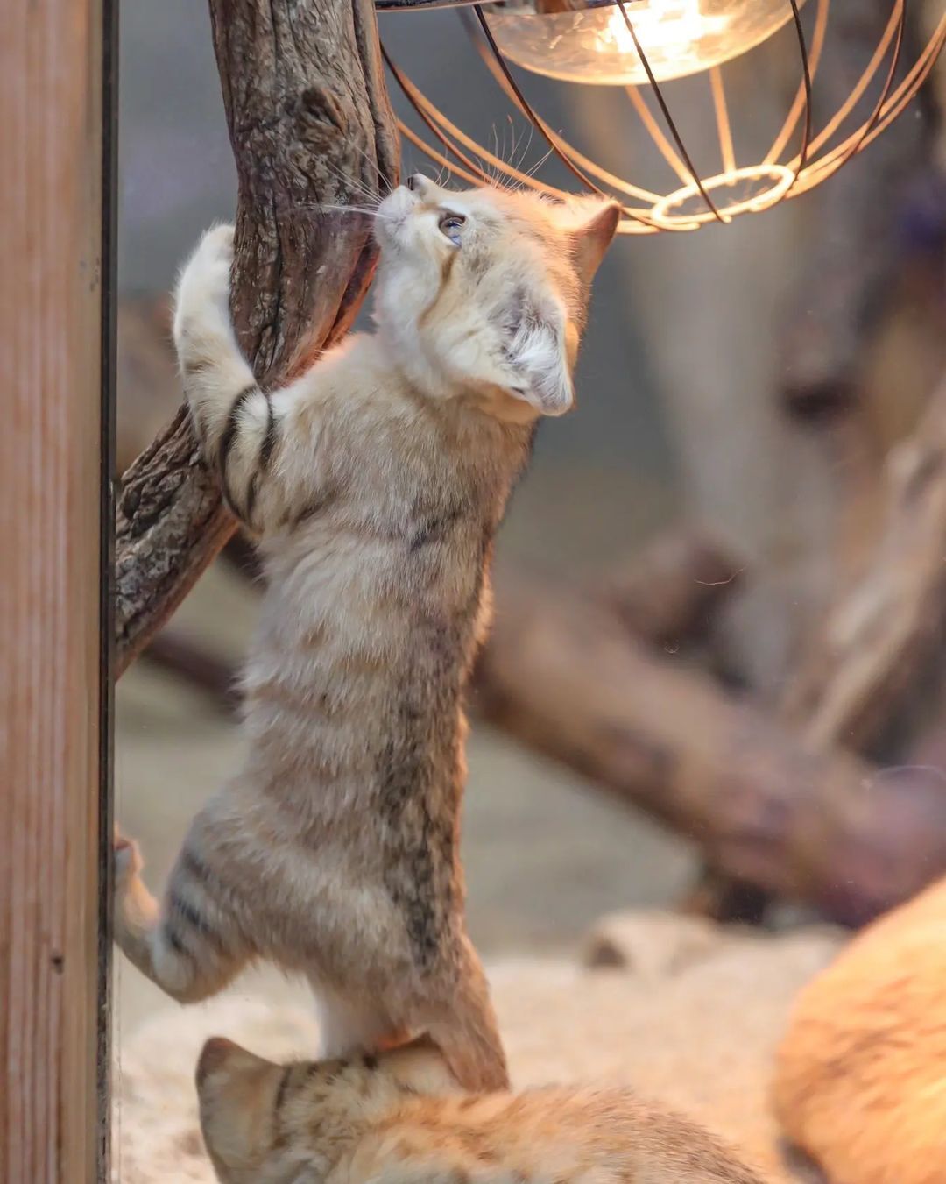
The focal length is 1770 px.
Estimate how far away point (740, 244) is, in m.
0.80
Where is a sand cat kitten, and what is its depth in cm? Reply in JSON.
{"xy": [370, 618], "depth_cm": 61.2}
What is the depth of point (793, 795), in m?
0.85
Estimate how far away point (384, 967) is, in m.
0.61
